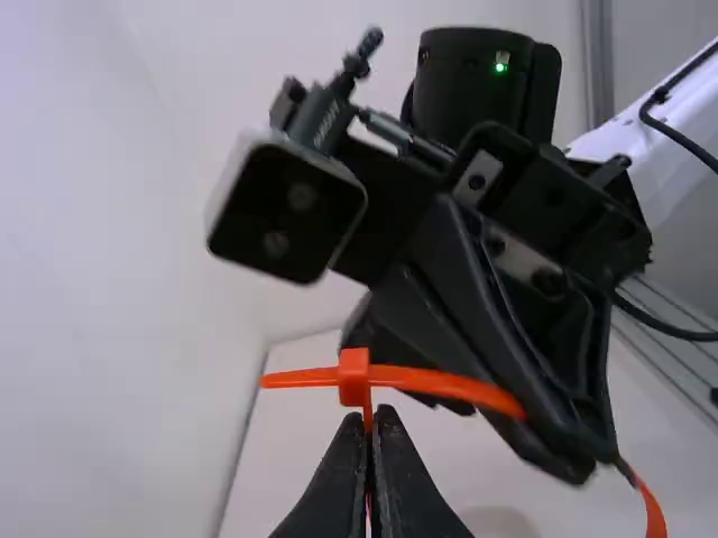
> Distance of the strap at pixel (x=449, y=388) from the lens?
9.0 cm
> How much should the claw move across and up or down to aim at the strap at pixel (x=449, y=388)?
1.6 cm to the right, 1.2 cm up
